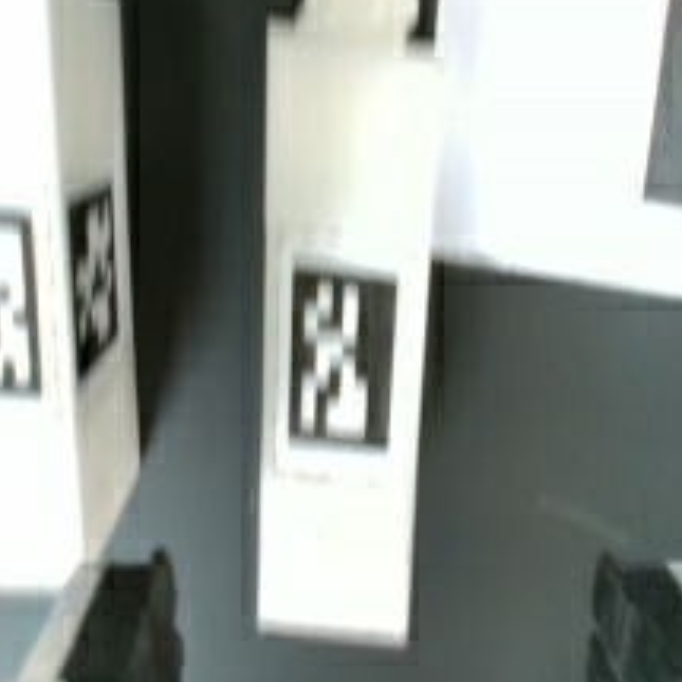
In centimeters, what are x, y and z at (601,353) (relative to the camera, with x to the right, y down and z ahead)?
(6.6, 0.2, 12.6)

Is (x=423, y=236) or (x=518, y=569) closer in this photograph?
(x=423, y=236)

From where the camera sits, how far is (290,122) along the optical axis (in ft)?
0.303

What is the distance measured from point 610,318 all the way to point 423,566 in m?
0.059

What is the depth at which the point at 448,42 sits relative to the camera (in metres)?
0.115

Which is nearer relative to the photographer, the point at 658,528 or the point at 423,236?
the point at 423,236

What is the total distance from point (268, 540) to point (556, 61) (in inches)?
3.49

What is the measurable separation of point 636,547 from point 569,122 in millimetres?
67

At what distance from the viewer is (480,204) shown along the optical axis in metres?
0.120

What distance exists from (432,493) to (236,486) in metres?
0.051

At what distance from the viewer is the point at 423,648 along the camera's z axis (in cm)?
13.9

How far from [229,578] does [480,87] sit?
95 mm

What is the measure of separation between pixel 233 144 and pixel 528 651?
10.9 centimetres

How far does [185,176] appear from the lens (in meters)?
0.119

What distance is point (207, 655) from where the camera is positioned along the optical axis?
139 millimetres

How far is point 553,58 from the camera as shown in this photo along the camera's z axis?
0.115 meters

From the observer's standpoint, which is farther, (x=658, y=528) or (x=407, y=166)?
(x=658, y=528)

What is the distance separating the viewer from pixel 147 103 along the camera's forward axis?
0.382 ft

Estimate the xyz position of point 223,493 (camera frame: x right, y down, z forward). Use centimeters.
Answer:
(-3.1, 2.2, 13.2)

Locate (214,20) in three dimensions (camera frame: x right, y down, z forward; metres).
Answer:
(-0.029, -0.041, 0.114)

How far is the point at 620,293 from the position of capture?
0.124 m
